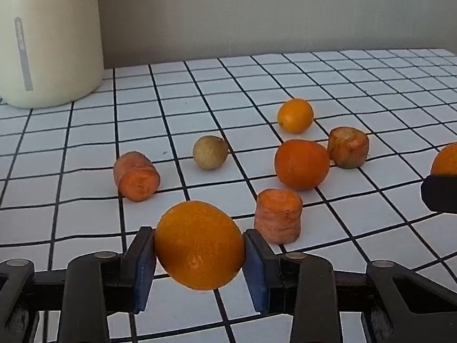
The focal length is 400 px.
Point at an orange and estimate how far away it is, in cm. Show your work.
Position in the image: (198, 244)
Endpoints: (165, 212), (232, 278)
Span in the image = √((232 - 165)² + (278 - 212)²) = 94 px
Real span ≈ 3.4 cm
Distance = focal length · real span / span in the image = 400 · 3.4 / 94 = 14.5 cm
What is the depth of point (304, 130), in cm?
35.3
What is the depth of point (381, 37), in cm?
60.5
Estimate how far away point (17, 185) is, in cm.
29.3
